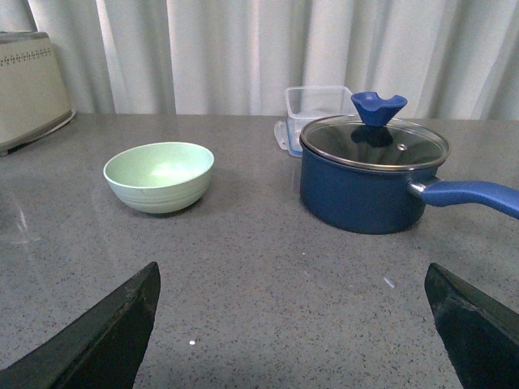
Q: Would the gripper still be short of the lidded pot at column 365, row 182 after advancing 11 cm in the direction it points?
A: yes
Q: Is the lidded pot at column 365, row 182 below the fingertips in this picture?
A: no
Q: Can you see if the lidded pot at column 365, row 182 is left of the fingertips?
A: no
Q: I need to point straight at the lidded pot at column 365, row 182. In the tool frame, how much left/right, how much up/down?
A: right: 9.9 cm / down: 8.2 cm
